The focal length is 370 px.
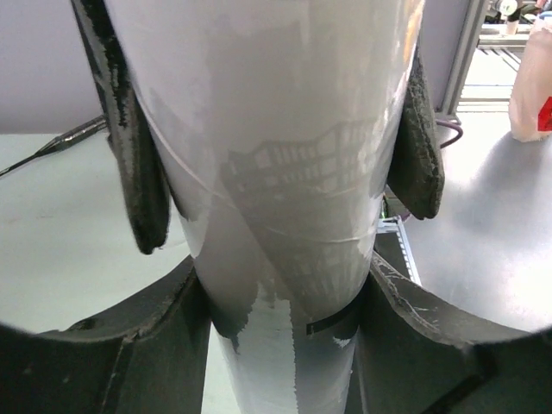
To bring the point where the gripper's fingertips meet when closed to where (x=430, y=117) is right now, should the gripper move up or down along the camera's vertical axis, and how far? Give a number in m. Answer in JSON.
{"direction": "up", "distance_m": 0.040}

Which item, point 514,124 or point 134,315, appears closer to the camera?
point 134,315

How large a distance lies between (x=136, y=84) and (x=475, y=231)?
0.535 metres

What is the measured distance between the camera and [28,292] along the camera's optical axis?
1.511ft

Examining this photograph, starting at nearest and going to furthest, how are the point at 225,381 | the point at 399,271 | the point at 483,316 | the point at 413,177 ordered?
the point at 413,177 < the point at 225,381 < the point at 483,316 < the point at 399,271

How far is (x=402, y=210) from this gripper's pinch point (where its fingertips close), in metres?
0.429

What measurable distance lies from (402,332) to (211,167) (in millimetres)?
55

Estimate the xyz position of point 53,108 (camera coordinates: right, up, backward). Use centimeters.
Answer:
(-46.7, 20.8, -80.1)

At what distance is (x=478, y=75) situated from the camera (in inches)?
36.38

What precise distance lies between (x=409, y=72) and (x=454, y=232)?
0.489 metres

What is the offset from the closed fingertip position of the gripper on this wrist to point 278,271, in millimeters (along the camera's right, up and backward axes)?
(-5, 3, 63)

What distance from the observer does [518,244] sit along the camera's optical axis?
482mm

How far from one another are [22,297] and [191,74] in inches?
19.92

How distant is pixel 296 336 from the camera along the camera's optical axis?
0.107 meters

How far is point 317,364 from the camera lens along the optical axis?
0.403ft

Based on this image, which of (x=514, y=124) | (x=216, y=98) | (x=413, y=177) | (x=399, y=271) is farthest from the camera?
(x=514, y=124)

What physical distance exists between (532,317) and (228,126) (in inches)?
18.44

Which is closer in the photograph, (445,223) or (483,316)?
(483,316)

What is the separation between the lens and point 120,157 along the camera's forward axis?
79 millimetres

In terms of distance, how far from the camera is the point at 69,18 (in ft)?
2.241

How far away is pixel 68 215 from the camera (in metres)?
0.564

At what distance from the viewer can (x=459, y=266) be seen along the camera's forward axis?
0.457 meters

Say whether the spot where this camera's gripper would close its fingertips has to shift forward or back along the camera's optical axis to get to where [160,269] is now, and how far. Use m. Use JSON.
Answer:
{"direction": "forward", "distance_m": 0.331}

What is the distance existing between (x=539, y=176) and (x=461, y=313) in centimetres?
65.9

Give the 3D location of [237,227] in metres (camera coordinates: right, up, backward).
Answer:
(-0.008, -0.004, -0.079)

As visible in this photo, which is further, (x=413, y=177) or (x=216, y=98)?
(x=413, y=177)

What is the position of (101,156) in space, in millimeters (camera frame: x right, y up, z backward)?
(-312, 90, -679)
